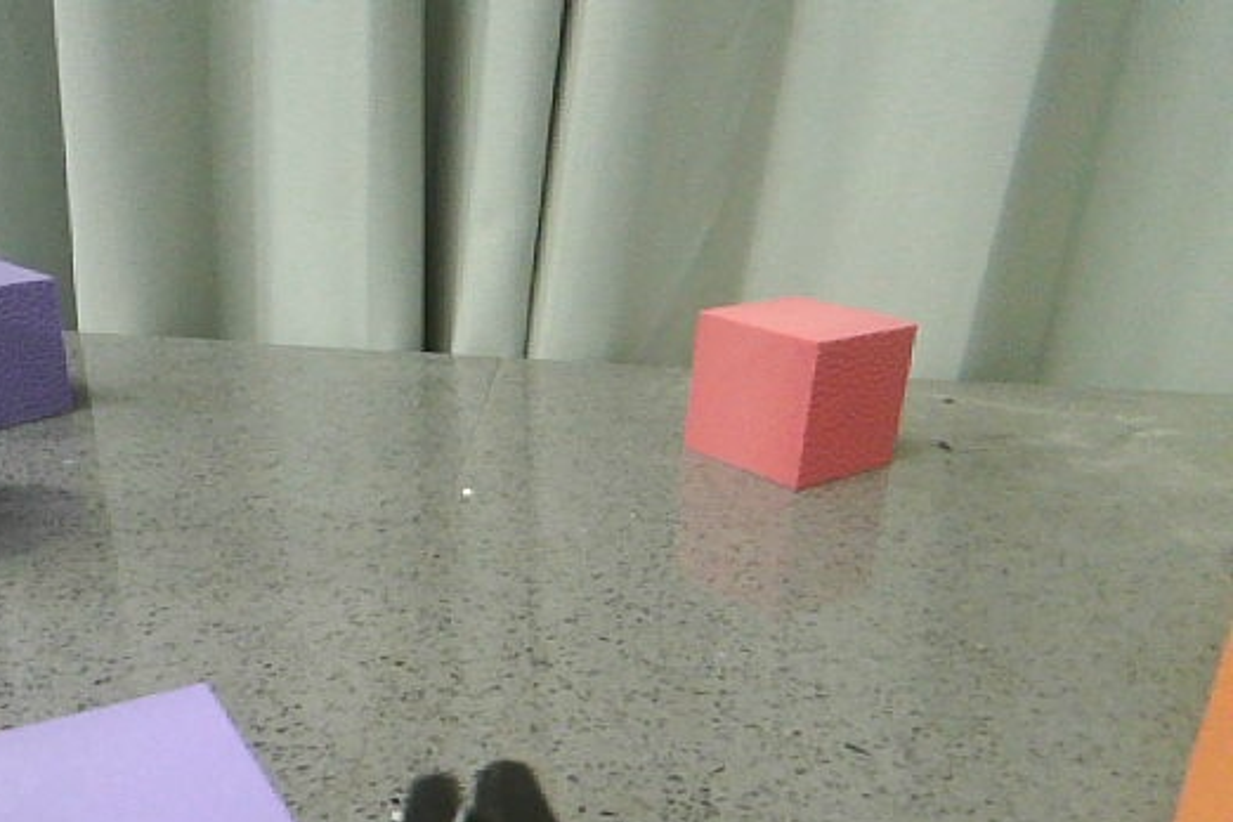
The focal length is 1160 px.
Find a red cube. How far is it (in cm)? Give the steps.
Pixel: (799, 379)
Edges: (694, 373), (898, 411)
Span in the image = sqrt((898 - 694)**2 + (411 - 373)**2) = 208 px
Physical span ~ 8.3 cm
Depth = focal length * physical span / span in the image = 1160 * 8.3 / 208 = 46.3 cm
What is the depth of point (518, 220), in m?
0.602
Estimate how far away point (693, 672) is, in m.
0.326
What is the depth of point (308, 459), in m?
0.476
